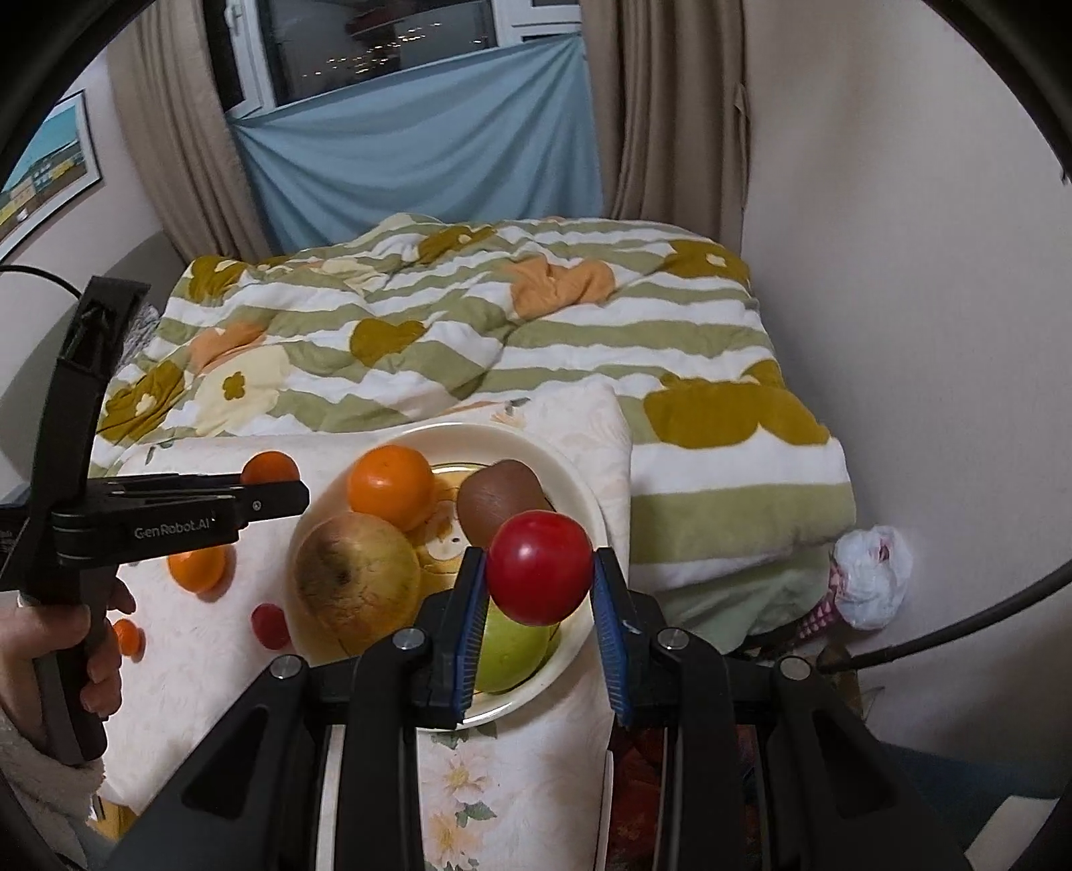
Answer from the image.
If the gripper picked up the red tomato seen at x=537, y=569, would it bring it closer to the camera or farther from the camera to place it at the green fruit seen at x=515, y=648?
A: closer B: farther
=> B
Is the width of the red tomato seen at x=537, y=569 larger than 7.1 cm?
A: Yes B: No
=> B
